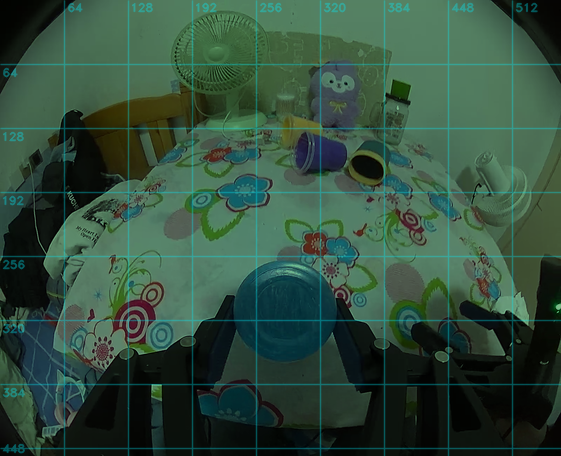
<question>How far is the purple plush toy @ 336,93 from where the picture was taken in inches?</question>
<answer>~17.8 inches.</answer>
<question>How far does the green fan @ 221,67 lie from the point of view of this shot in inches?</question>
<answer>~12.9 inches.</answer>
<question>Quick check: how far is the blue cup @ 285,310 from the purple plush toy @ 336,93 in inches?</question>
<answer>~22.5 inches.</answer>
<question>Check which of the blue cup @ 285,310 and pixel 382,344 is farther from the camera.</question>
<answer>The blue cup @ 285,310.</answer>
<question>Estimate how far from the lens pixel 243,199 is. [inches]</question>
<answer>~12.0 inches.</answer>
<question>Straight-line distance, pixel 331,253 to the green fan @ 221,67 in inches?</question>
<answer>~17.1 inches.</answer>
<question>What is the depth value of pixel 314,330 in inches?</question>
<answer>~3.9 inches.</answer>
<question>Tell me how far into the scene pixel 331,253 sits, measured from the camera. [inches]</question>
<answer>~9.6 inches.</answer>
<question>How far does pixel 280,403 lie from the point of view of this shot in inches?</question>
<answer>~5.5 inches.</answer>
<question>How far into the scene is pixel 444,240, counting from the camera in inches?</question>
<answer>~10.5 inches.</answer>
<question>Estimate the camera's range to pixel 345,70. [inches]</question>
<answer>~17.2 inches.</answer>
